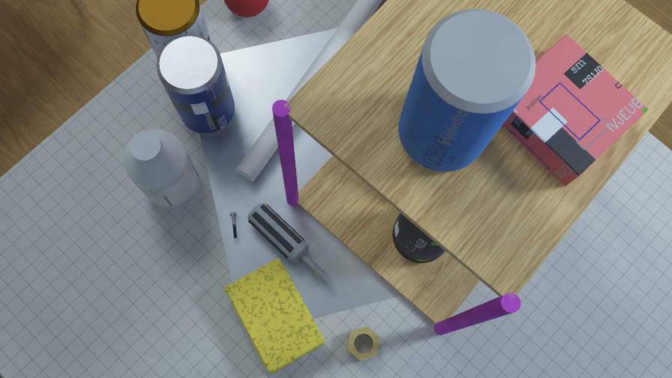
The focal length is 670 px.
> Tell me the distance between the camera and the sponge at (274, 316). (in cm) Round it.
70 cm
> How far into the scene is the bottle at (161, 169), counting from the camera in cm? Round it.
66 cm
> Between the can at (196, 83) and the box at (571, 111), which is nearer the lens?
The box
